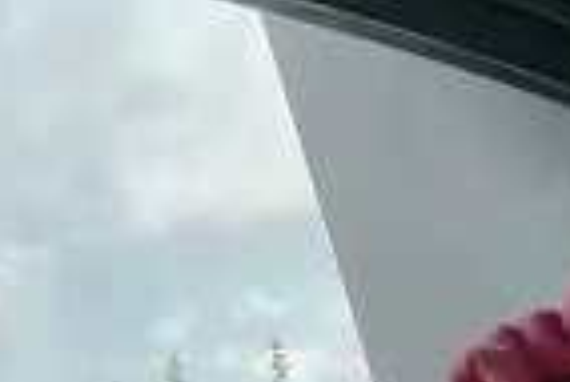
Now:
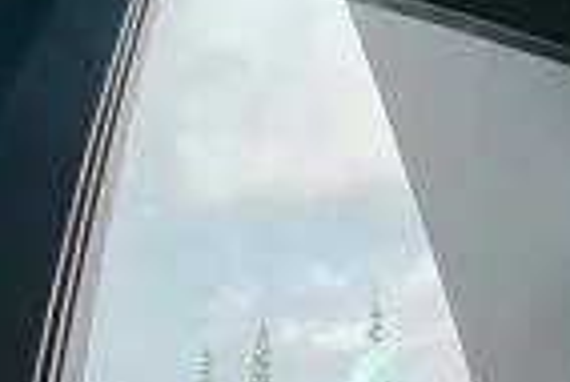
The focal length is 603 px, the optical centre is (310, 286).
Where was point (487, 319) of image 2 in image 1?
[397, 346]
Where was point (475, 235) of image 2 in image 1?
[384, 257]
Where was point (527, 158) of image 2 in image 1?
[434, 175]
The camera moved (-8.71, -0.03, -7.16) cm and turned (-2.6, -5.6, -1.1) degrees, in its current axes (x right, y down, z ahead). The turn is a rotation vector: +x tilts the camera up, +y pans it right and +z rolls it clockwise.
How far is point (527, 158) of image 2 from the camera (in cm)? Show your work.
Same point in image 1: (434, 175)
Lens distortion: too large to triangulate
Depth by eye ≈ 116.0 cm
